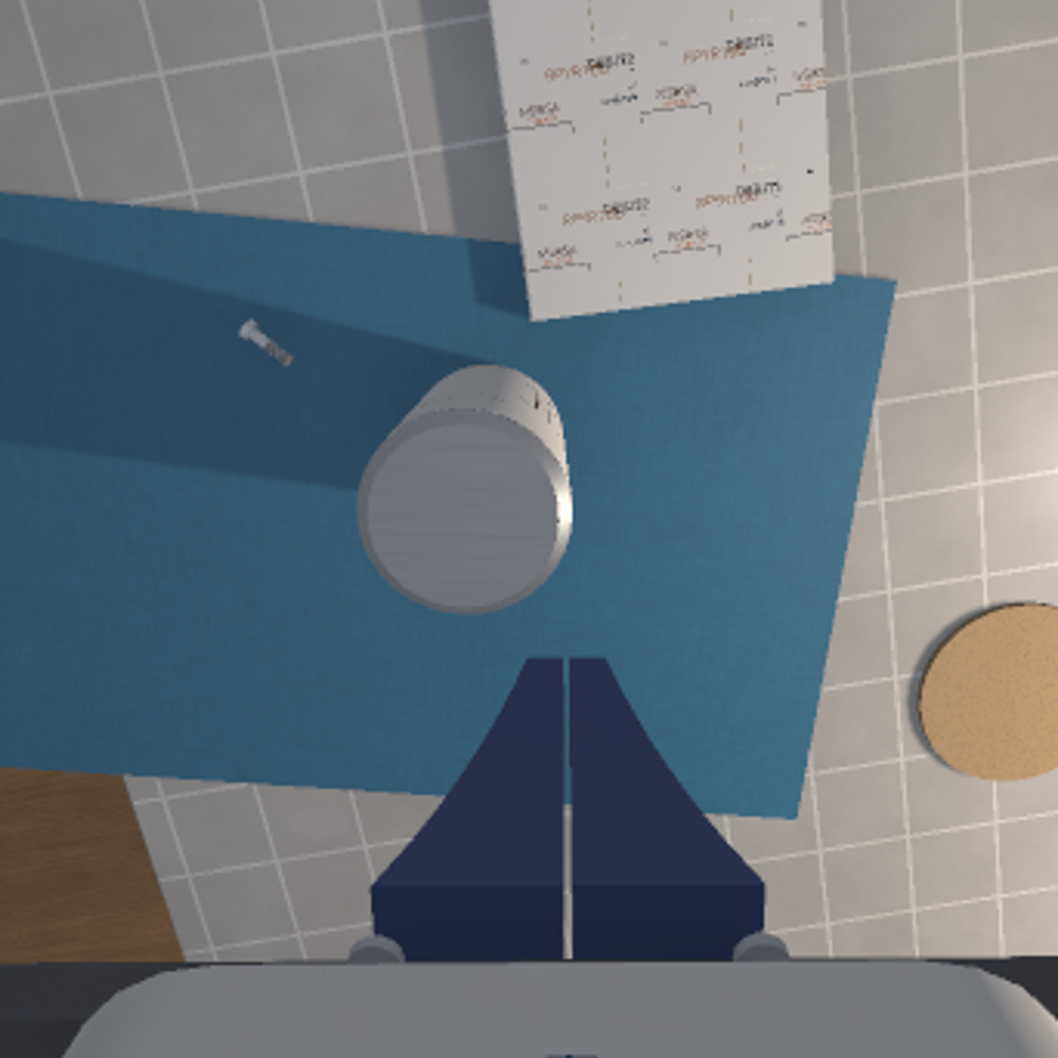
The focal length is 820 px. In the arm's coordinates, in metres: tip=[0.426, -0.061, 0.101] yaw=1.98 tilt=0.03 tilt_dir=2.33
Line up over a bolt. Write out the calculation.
Bolt: pixel (264, 341)
Where the gripper would land: (556, 514)
Error right in the image ≈ -0.122 m
Error up in the image ≈ 0.042 m
Image right, in the arm's axes = (cos(yaw), sin(yaw)) = (cos(1.98), sin(1.98)) = (-0.398, 0.917)
Image up, in the arm's axes = (-sin(yaw), cos(yaw)) = (-0.917, -0.398)
Move = error right * image right + error up * image up = -0.122 * (-0.398, 0.917) + 0.042 * (-0.917, -0.398) = (0.010, -0.129) m
New position = tip + move = (0.426, -0.061) + (0.010, -0.129) = (0.436, -0.190) m
Length of the move = sqrt(0.010^2 + (-0.129)^2) = 0.129 m
Lined up before moving (within 0.02 m)? 0.129 >= 0.02, so no
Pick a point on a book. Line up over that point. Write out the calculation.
Book: pixel (657, 35)
Where the gripper would land: (556, 514)
Error right in the image ≈ 0.042 m
Error up in the image ≈ 0.159 m
Image right, in the arm's axes = (cos(yaw), sin(yaw)) = (cos(1.98), sin(1.98)) = (-0.398, 0.917)
Image up, in the arm's axes = (-sin(yaw), cos(yaw)) = (-0.917, -0.398)
Move = error right * image right + error up * image up = 0.042 * (-0.398, 0.917) + 0.159 * (-0.917, -0.398) = (-0.163, -0.025) m
New position = tip + move = (0.426, -0.061) + (-0.163, -0.025) = (0.263, -0.086) m
Length of the move = sqrt((-0.163)^2 + (-0.025)^2) = 0.165 m
Lined up before moving (within 0.02 m)? 0.165 >= 0.02, so no
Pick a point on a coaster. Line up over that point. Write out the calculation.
Coaster: pixel (1016, 691)
Where the gripper would land: (556, 514)
Error right in the image ≈ 0.227 m
Error up in the image ≈ -0.131 m
Image right, in the arm's axes = (cos(yaw), sin(yaw)) = (cos(1.98), sin(1.98)) = (-0.398, 0.917)
Image up, in the arm's axes = (-sin(yaw), cos(yaw)) = (-0.917, -0.398)
Move = error right * image right + error up * image up = 0.227 * (-0.398, 0.917) + (-0.131) * (-0.917, -0.398) = (0.030, 0.260) m
New position = tip + move = (0.426, -0.061) + (0.030, 0.260) = (0.456, 0.199) m
Length of the move = sqrt(0.030^2 + 0.260^2) = 0.262 m
Lined up before moving (within 0.02 m)? 0.262 >= 0.02, so no
